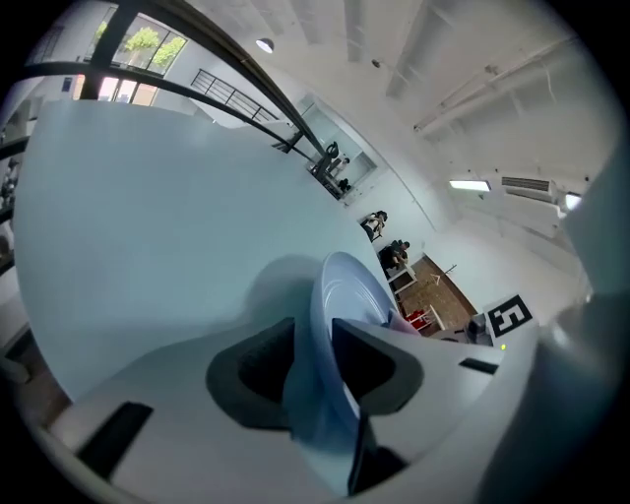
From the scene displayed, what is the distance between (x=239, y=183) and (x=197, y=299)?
0.705 ft

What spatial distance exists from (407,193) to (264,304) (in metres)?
4.442

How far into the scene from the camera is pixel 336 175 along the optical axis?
467.0 centimetres

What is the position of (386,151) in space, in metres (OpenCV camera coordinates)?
(1.841, -2.463, 3.120)

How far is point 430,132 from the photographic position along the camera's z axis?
7.729ft

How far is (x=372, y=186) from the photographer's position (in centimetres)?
364.2

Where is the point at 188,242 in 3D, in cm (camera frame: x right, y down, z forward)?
(-11.1, -0.5, 10.9)

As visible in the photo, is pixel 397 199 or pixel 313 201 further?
pixel 397 199

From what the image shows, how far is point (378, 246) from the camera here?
418.0 cm

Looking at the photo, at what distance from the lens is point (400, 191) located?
3.460 meters

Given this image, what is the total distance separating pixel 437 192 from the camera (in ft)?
10.472

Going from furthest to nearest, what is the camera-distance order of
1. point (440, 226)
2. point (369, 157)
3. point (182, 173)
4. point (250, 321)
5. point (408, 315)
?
1. point (369, 157)
2. point (440, 226)
3. point (408, 315)
4. point (182, 173)
5. point (250, 321)

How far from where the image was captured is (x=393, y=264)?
3.575 m

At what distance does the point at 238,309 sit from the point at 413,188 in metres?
4.522

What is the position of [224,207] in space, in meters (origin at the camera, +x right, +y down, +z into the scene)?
(-0.114, -0.054, 0.172)

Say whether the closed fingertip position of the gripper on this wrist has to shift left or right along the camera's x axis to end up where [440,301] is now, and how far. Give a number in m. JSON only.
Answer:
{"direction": "right", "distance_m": 2.657}

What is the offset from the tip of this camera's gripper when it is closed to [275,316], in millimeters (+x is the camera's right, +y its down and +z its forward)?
(-44, 11, 20)

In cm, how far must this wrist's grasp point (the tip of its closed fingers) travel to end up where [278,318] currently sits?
4.8

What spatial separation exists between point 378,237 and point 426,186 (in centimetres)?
194.6

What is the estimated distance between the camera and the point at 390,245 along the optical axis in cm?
384.5

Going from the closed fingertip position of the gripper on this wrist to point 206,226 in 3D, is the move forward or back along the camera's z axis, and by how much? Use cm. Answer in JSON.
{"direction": "forward", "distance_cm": 2.3}

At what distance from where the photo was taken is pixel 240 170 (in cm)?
26.6

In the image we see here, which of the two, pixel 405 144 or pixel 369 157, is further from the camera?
pixel 369 157

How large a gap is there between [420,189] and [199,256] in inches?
182.03

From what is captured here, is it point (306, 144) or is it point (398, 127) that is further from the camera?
point (306, 144)

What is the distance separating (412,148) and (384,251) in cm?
286.0

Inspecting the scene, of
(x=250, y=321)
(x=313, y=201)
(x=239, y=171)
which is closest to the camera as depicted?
(x=250, y=321)
